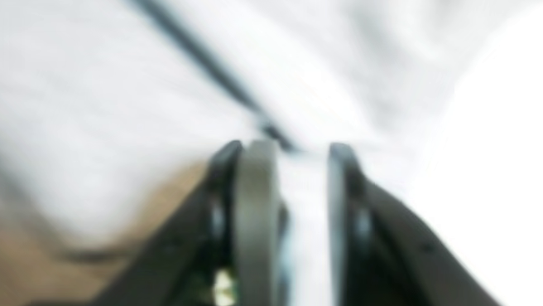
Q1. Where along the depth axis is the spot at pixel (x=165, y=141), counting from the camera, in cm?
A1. Approximately 15.5 centimeters.

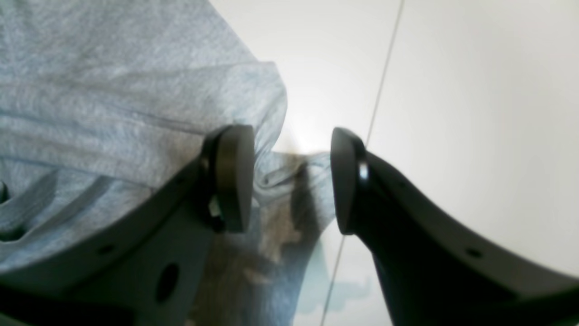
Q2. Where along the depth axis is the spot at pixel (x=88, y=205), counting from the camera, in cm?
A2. Approximately 16.6 centimeters.

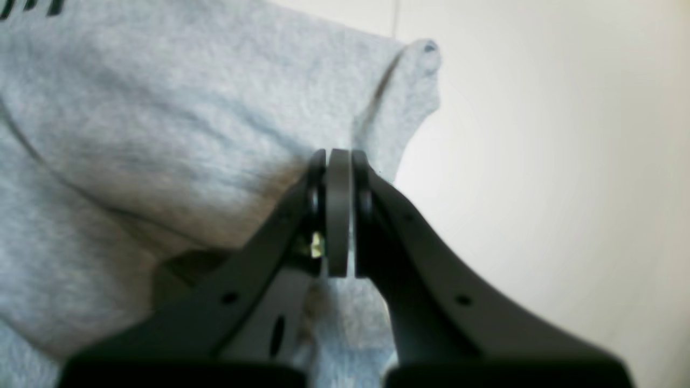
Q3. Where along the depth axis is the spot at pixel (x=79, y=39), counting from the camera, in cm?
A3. Approximately 12.4 centimeters.

